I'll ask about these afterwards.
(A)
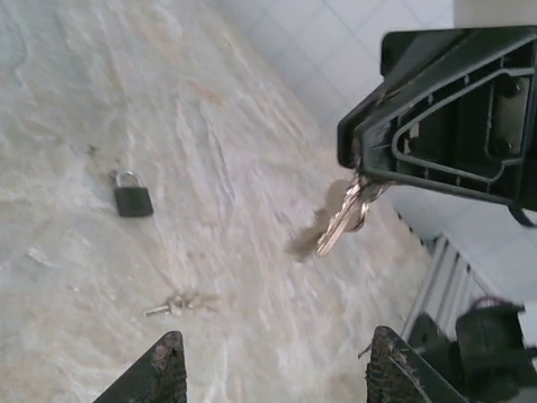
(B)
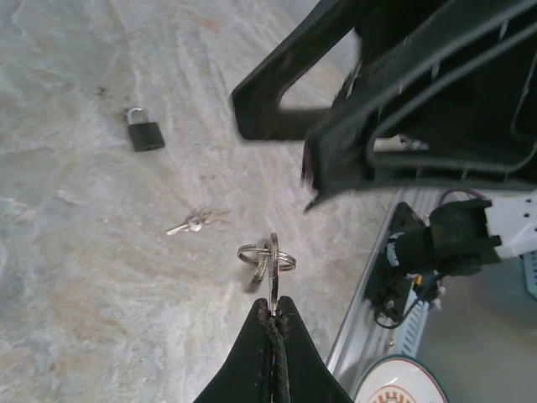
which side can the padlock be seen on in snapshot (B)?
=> left
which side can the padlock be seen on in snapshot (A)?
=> left
